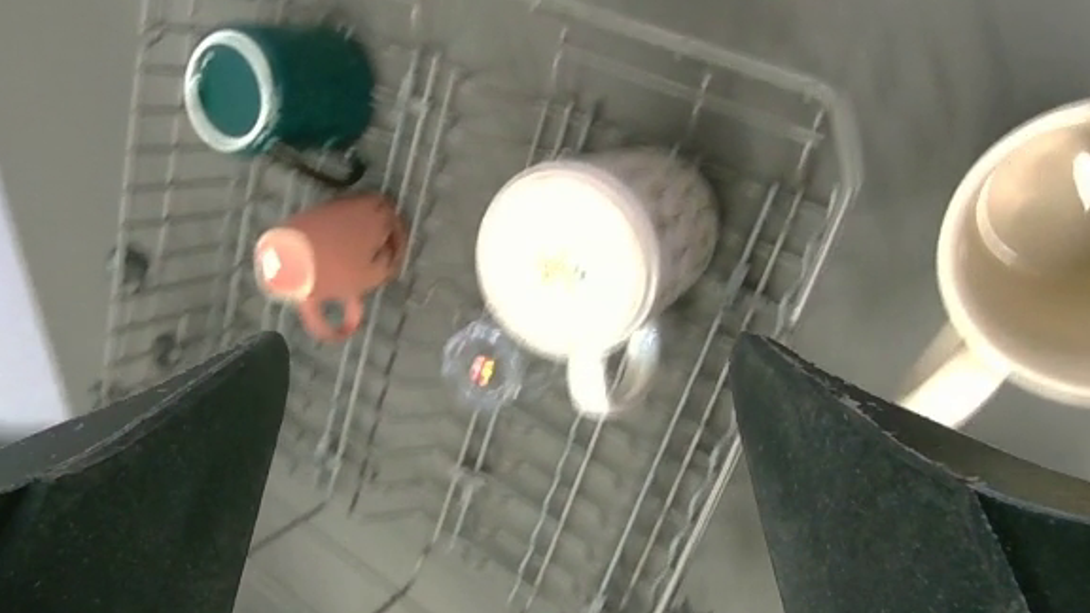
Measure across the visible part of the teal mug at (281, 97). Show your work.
Real size ≈ 11.9 cm
Edges: (185, 80), (372, 113)
Apparent size = √((372 − 185)² + (113 − 80)²) = 190 px
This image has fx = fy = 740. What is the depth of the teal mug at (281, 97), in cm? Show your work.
Distance = focal length × real size / apparent size = 740 × 11.9 / 190 = 46.3 cm
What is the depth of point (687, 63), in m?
0.409
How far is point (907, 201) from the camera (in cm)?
36.8
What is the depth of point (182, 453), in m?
0.102
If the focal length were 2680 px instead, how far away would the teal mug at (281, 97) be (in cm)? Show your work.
Distance = focal length × real size / apparent size = 2680 × 11.9 / 190 = 167.9 cm
